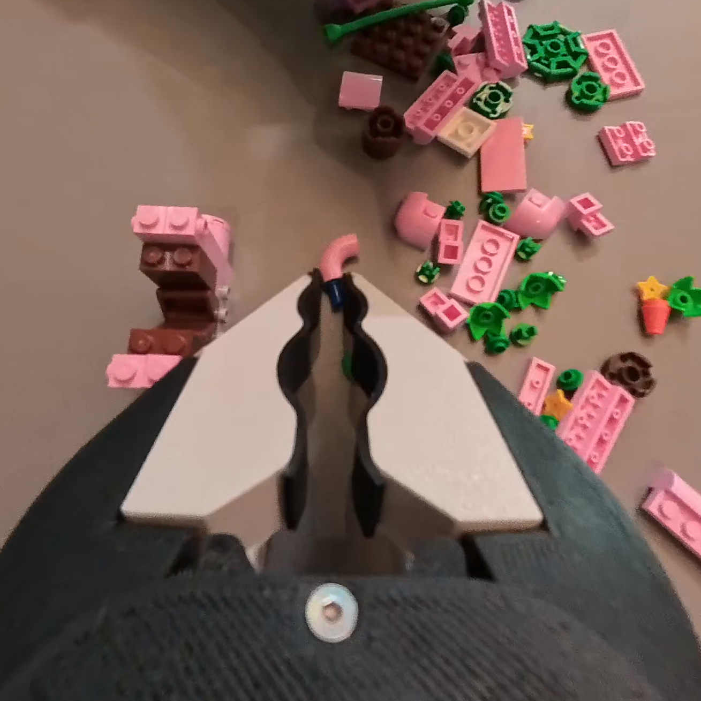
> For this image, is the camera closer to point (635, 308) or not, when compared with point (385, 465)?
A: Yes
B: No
B: No
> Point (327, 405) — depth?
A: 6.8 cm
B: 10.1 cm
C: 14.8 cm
C: 14.8 cm
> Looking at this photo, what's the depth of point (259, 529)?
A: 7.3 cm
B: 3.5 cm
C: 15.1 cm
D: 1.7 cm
A: 7.3 cm
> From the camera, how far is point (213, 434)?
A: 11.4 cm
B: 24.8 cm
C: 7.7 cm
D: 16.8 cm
C: 7.7 cm
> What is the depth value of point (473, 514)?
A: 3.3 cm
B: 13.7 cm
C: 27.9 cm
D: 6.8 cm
D: 6.8 cm
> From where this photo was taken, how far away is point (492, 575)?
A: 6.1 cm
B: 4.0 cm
A: 6.1 cm
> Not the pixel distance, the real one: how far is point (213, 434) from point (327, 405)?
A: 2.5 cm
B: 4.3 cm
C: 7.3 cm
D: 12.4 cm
C: 7.3 cm
